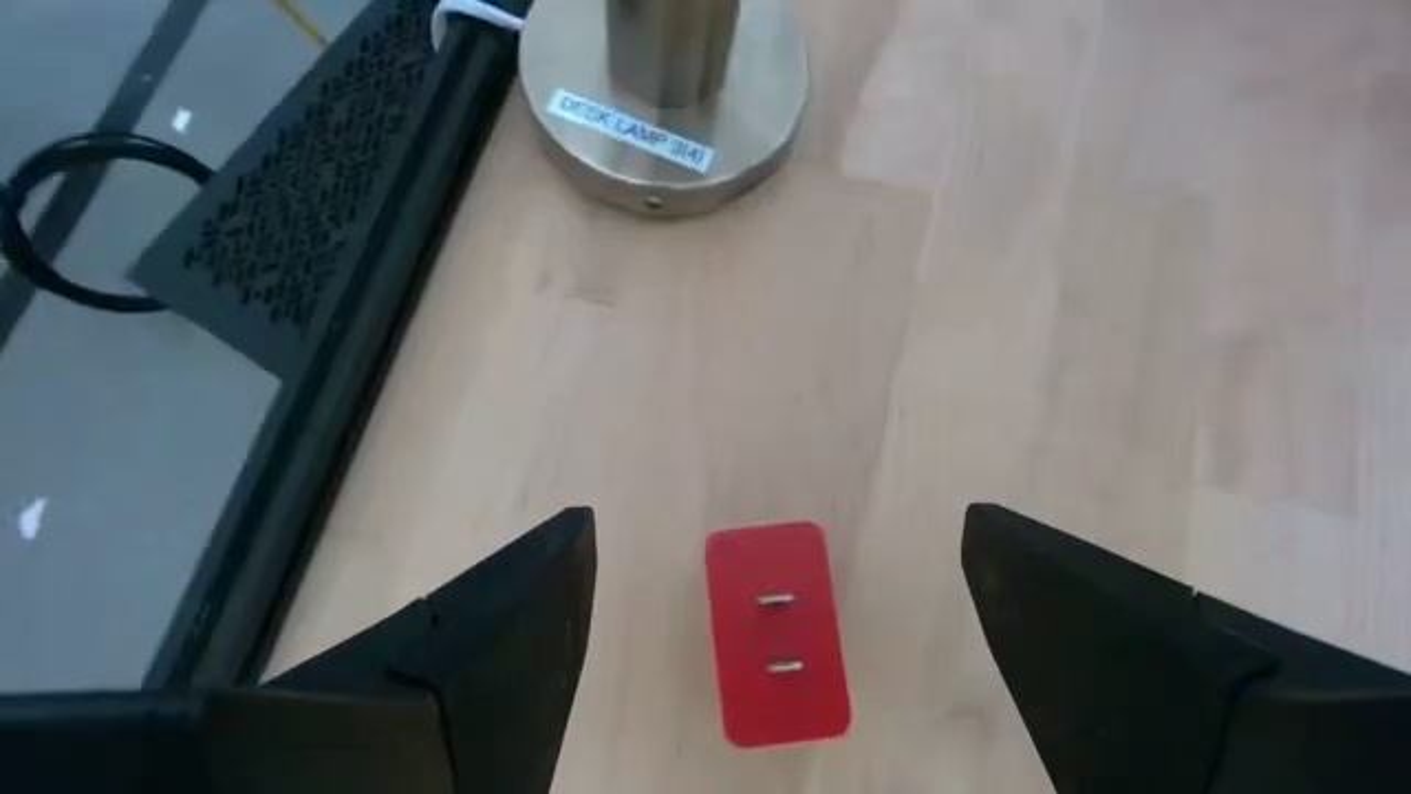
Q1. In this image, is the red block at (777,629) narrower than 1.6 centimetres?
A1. No.

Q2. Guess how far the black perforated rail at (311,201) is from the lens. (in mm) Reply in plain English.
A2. Seen from the camera, the black perforated rail at (311,201) lies at a depth of 560 millimetres.

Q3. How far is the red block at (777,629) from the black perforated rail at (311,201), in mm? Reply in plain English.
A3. Taking depth into account, the red block at (777,629) and the black perforated rail at (311,201) are 565 millimetres apart.

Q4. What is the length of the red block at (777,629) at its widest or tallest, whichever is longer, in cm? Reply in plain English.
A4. Taking its longest dimension, the red block at (777,629) measures about 4.4 centimetres.

